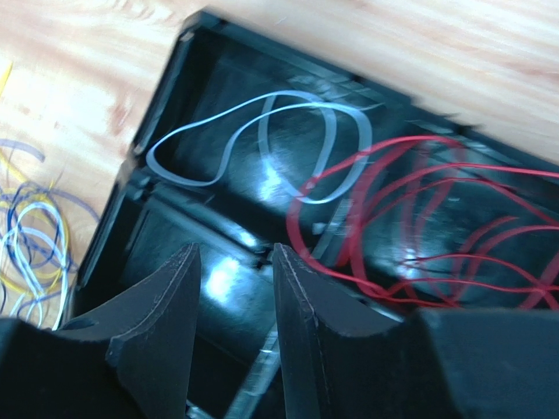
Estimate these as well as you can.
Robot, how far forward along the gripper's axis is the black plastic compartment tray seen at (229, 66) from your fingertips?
Approx. 0.201 m
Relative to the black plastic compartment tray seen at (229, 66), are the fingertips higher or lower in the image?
Lower
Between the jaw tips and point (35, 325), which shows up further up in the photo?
The jaw tips
